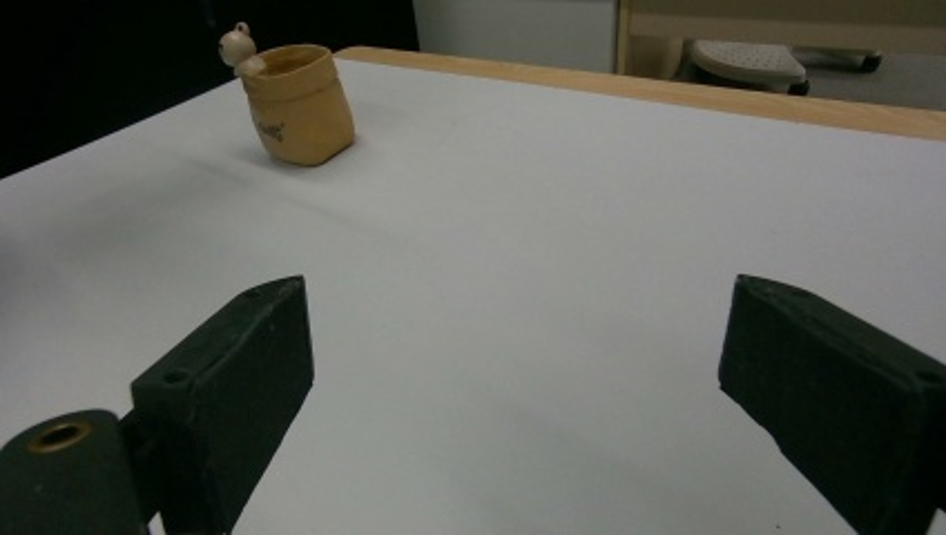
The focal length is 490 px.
How long is the tan sack-shaped cup in reality?
A: 10.5 cm B: 5.5 cm C: 38.4 cm D: 20.1 cm
A
What width must the gripper clear to close on the tan sack-shaped cup?
A: 3.1 cm B: 7.2 cm C: 4.7 cm
B
Tell me how far into the scene the tan sack-shaped cup sits, measured from the camera.
A: 106.3 cm B: 74.7 cm C: 37.0 cm D: 52.6 cm
C
